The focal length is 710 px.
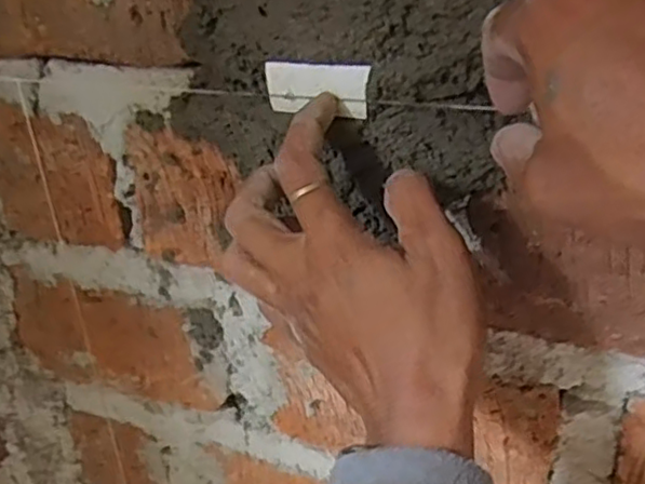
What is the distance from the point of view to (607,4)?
0.647ft

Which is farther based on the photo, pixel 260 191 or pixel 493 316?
pixel 493 316

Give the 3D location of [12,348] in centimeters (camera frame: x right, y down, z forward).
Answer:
(-25.7, 8.8, 59.3)

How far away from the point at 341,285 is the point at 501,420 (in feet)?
0.59

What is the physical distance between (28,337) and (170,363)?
140 mm

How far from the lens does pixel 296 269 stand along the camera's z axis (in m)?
0.31

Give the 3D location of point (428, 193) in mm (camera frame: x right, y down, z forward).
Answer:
(46, -21, 305)

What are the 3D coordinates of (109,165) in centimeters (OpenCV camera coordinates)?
(-14.5, -5.2, 48.5)

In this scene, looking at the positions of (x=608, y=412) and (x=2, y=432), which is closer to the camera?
(x=608, y=412)

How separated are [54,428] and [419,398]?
1.576ft

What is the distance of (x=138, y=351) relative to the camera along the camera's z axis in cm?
54.6

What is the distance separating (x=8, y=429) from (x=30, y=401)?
28mm

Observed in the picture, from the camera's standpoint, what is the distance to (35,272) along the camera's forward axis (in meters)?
0.55

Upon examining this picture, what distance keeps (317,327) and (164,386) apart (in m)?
0.28

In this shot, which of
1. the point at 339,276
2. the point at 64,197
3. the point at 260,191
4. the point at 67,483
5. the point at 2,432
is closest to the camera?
the point at 339,276

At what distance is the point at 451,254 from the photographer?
0.29m

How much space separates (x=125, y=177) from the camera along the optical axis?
478 mm

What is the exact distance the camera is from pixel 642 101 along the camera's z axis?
18.5 cm

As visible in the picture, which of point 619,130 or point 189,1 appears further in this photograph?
point 189,1

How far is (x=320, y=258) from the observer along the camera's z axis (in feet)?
0.99

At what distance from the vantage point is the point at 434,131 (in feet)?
1.12

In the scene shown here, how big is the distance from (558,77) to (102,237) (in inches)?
15.54

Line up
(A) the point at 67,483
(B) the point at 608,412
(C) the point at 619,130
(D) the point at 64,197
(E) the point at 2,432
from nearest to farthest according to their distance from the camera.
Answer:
(C) the point at 619,130
(B) the point at 608,412
(D) the point at 64,197
(E) the point at 2,432
(A) the point at 67,483
